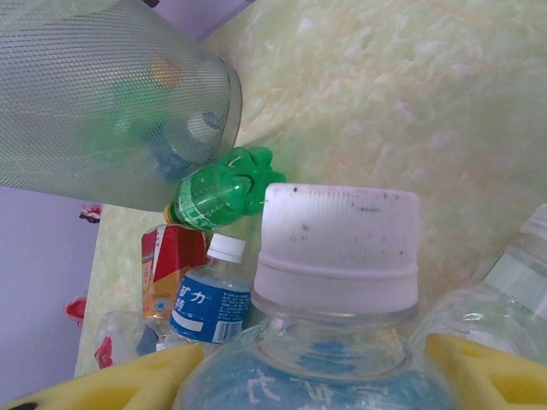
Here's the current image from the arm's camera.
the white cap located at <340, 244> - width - 34 mm
